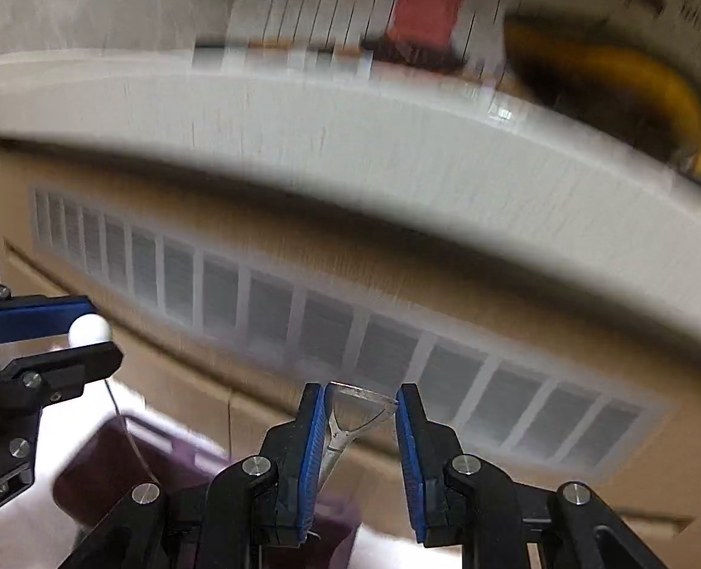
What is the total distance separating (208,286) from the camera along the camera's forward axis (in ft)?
0.758

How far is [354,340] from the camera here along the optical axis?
0.209 m

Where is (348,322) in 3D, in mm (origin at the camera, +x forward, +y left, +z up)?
(206, 1, -21)

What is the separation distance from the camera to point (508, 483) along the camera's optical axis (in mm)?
65

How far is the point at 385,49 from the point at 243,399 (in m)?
0.676

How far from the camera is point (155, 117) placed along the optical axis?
0.560 feet

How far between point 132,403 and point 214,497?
0.340 m

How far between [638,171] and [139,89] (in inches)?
9.89

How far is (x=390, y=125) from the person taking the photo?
137 millimetres

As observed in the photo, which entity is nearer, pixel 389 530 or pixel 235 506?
pixel 235 506

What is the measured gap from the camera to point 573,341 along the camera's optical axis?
0.166 meters

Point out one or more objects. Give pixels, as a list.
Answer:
- clear utensil handle (358, 410)

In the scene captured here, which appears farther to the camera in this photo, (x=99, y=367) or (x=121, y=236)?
(x=121, y=236)

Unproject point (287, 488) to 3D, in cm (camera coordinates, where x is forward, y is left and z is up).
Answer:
(7.1, 1.4, -4.4)

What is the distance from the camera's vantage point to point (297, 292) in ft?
0.687

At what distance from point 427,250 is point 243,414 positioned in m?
0.200

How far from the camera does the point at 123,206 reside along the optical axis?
0.769 feet

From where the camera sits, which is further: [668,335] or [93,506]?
[93,506]
